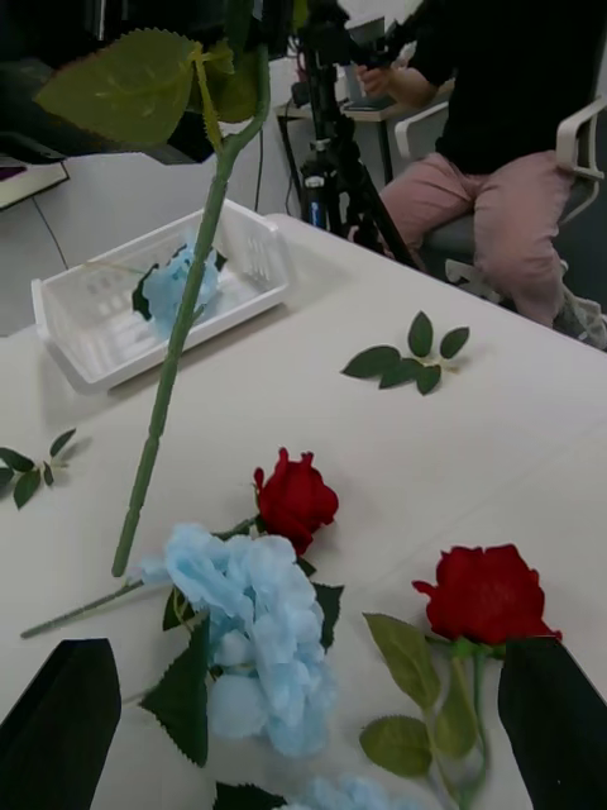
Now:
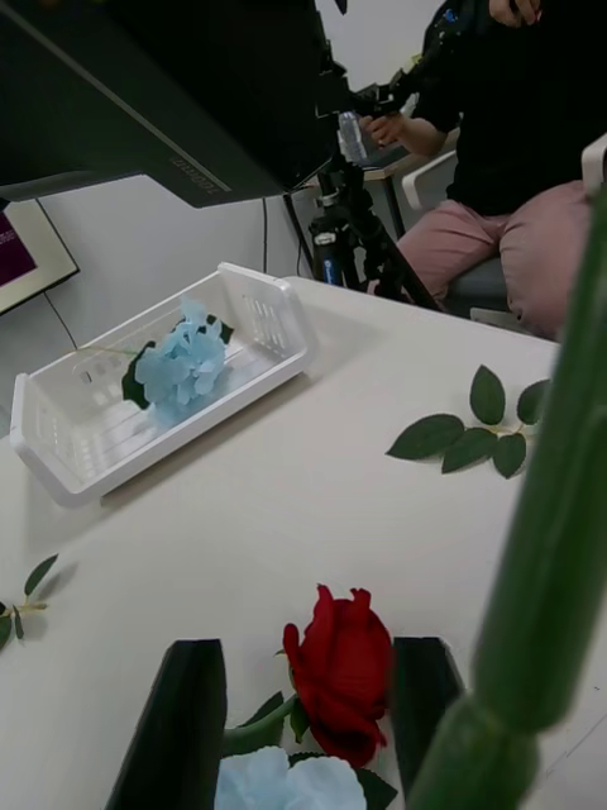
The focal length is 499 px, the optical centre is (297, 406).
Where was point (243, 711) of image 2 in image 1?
[221, 530]
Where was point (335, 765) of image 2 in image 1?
[279, 539]
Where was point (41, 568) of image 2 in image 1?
[62, 438]
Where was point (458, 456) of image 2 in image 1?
[392, 377]
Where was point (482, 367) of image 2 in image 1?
[421, 313]
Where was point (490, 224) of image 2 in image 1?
[469, 182]
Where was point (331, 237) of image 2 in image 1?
[320, 181]
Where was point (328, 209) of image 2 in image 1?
[319, 153]
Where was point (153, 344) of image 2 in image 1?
[157, 266]
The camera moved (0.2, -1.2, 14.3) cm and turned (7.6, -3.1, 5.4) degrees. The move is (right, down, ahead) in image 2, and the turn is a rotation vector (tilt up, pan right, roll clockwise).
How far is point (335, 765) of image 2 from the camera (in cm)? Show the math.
Same point in image 1: (279, 539)
Lens distortion: small
Without the rotation = (279, 539) rotated by (-7.6, 3.1, -5.4) degrees = (322, 613)
Parallax in y = 613 - 765 = -152 px
Pixels from centre = 613 - 406 = 207 px
Depth = (focal length * move down - pixels from centre * move ahead) / parallax = (499 * (-1.2) - 207 * 14.3) / (-152) = (-598.8 - 2960.1) / (-152) = -3558.9 / (-152) = 23.4 cm
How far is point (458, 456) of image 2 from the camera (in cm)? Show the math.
Same point in image 1: (392, 377)
Lens distortion: small
Without the rotation = (392, 377) rotated by (-7.6, 3.1, -5.4) degrees = (420, 433)
Parallax in x = 420 - 458 = -38 px
Pixels from centre = 420 - 297 = 123 px
Depth = (focal length * move right - pixels from centre * move ahead) / parallax = (499 * 0.2 - 123 * 14.3) / (-38) = (99.8 - 1758.9) / (-38) = -1659.1 / (-38) = 43.7 cm
